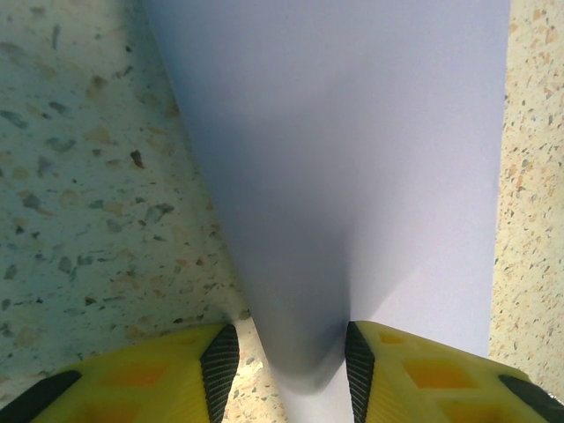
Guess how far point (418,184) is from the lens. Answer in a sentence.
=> Its depth is about 0.098 m.
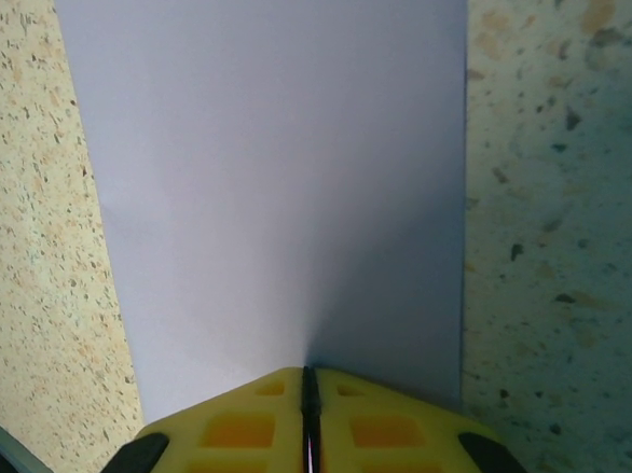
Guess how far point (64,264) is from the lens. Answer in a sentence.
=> Its depth is about 0.148 m.
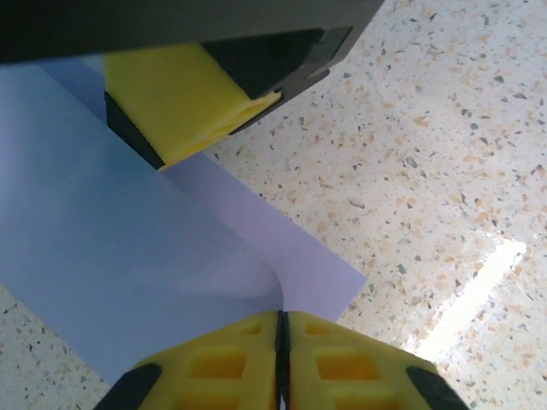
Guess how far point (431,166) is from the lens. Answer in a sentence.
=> Its depth is about 0.134 m.
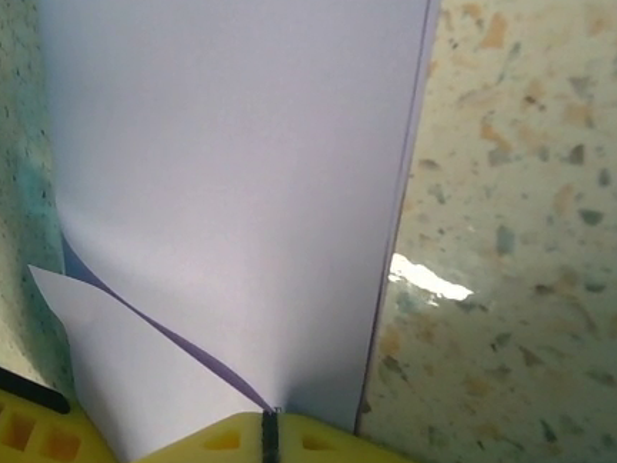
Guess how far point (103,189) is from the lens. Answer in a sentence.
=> Its depth is about 0.128 m.
